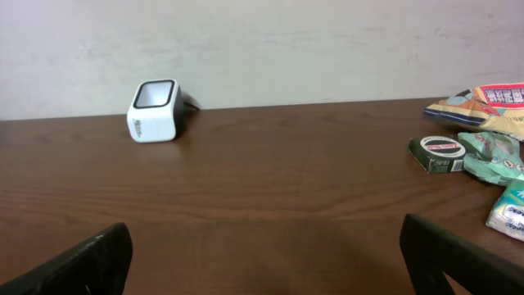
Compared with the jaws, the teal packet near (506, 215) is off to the right.
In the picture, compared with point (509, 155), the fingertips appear lower.
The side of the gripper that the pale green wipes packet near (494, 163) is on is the right.
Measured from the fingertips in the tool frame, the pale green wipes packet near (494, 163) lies 29.9 cm right, 8.9 cm down and 22.8 cm forward.
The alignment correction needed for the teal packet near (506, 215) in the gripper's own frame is 25.8 cm right and 11.0 cm down.
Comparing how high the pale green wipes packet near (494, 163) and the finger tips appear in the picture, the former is higher.
